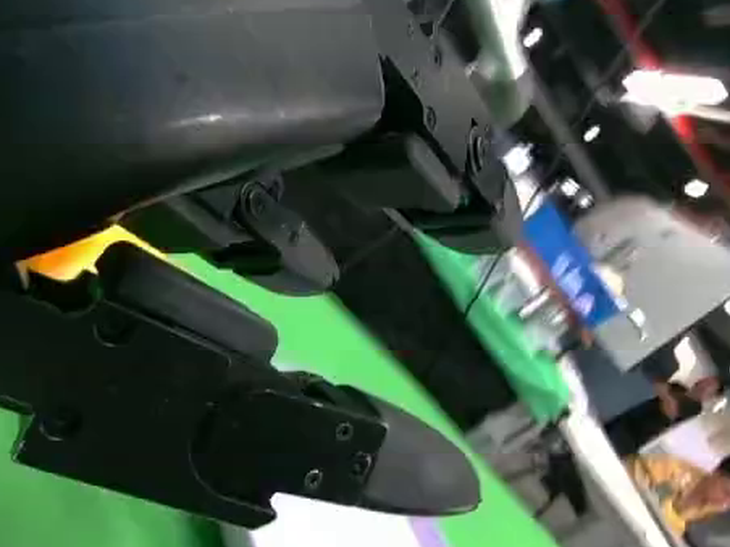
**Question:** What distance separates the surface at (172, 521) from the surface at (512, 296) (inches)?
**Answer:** approx. 34.9 inches

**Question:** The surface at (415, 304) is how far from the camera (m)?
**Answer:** approx. 1.012 meters

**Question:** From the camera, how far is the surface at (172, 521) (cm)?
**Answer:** approx. 24.2 centimeters

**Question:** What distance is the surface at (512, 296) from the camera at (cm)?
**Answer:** approx. 106.5 centimeters

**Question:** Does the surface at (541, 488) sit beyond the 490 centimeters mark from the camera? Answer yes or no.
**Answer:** no

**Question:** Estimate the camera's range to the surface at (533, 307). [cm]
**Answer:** approx. 115.4 centimeters

